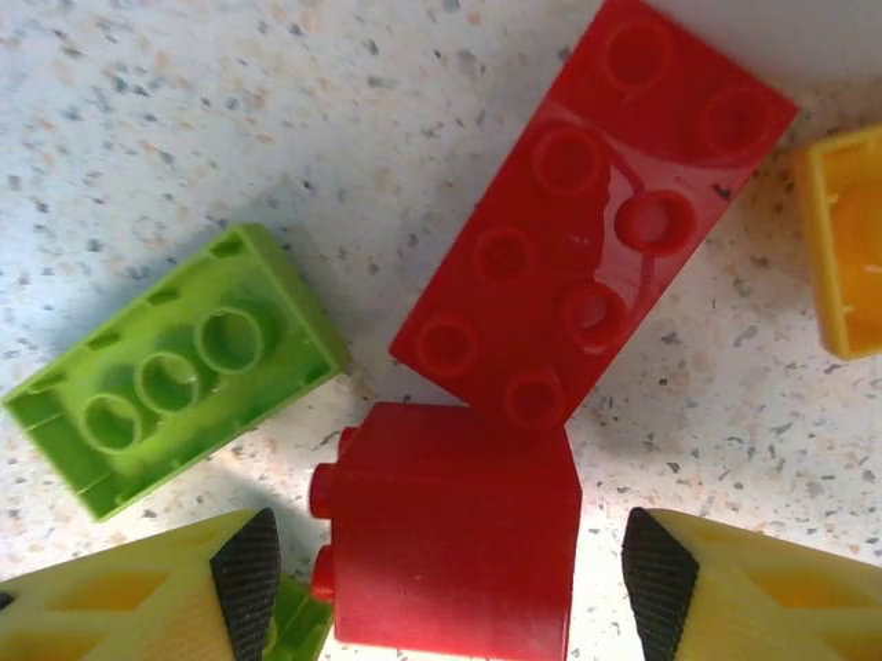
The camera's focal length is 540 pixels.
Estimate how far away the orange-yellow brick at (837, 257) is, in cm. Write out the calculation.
Physical span ≈ 3.1 cm
Endpoints: (837, 135), (837, 355)
Apparent span = 355 - 135 = 220 px
Distance = focal length · physical span / apparent span = 540 · 3.1 / 220 = 7.6 cm
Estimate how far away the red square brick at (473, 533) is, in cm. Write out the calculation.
Physical span ≈ 3.8 cm
Endpoints: (328, 519), (576, 543)
Apparent span = √((576 - 328)² + (543 - 519)²) = 249 px
Distance = focal length · physical span / apparent span = 540 · 3.8 / 249 = 8.2 cm
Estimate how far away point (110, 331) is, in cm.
10.2
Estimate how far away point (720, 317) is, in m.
0.101
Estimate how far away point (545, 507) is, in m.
0.079
